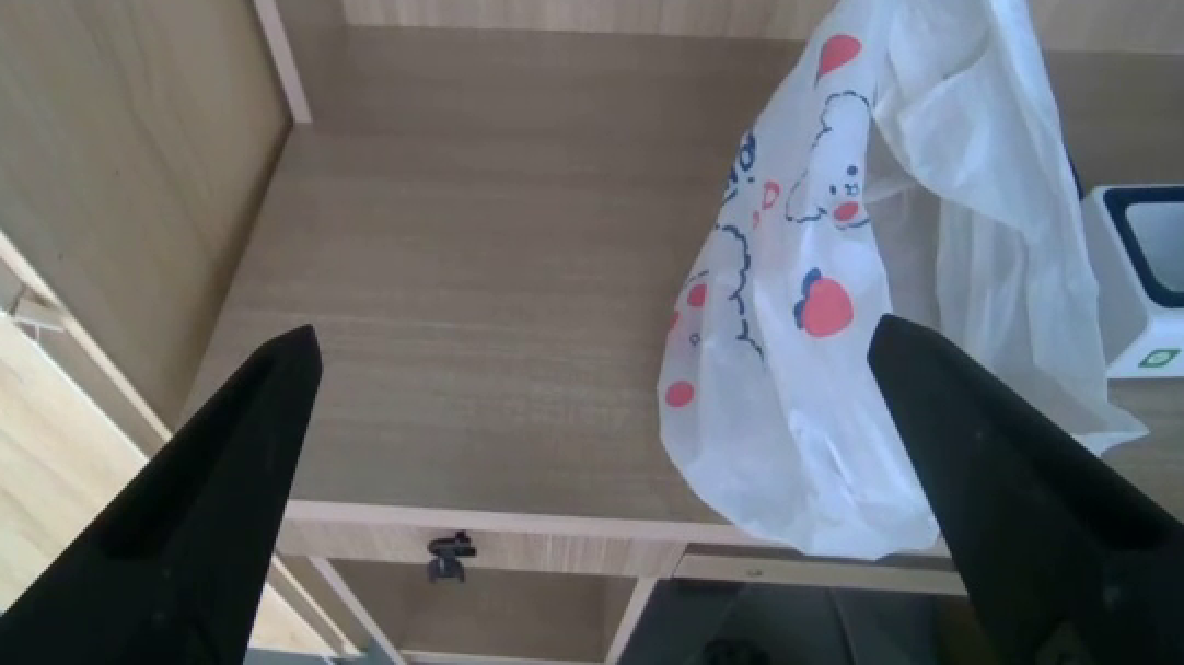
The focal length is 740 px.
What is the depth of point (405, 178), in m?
0.567
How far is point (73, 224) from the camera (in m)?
0.379
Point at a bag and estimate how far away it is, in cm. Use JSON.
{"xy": [922, 197], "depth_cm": 51.3}
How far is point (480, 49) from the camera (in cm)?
66.1
